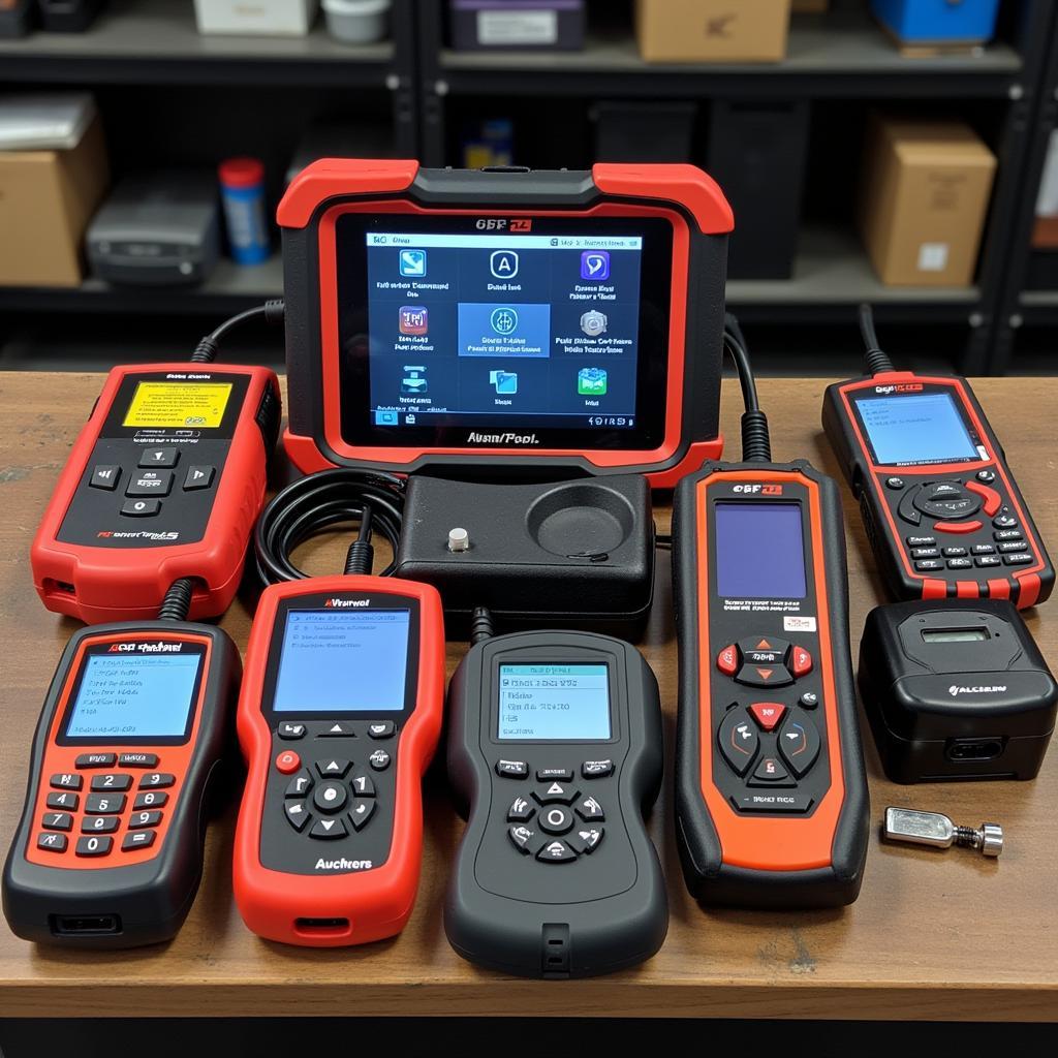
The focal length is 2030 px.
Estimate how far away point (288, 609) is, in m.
1.106
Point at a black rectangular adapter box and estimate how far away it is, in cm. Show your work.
Location: (533, 553)
Edge pixels: (400, 537), (652, 563)
Apparent size = √((652 − 400)² + (563 − 537)²) = 253 px
Actual size ≈ 14.5 cm
Depth = focal length × actual size ÷ apparent size = 2030 × 14.5 ÷ 253 = 116.3 cm
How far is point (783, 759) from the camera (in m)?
1.039
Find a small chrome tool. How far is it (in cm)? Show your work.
Location: (940, 832)
Edge pixels: (885, 821), (1002, 842)
Apparent size = √((1002 − 885)² + (842 − 821)²) = 119 px
Actual size ≈ 6.1 cm
Depth = focal length × actual size ÷ apparent size = 2030 × 6.1 ÷ 119 = 104.1 cm
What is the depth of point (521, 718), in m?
1.058
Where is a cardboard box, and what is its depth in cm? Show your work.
Location: (924, 201)
Edge pixels: (922, 121), (926, 285)
Apparent size = √((926 − 922)² + (285 − 121)²) = 164 px
Actual size ≈ 17.0 cm
Depth = focal length × actual size ÷ apparent size = 2030 × 17.0 ÷ 164 = 210.4 cm
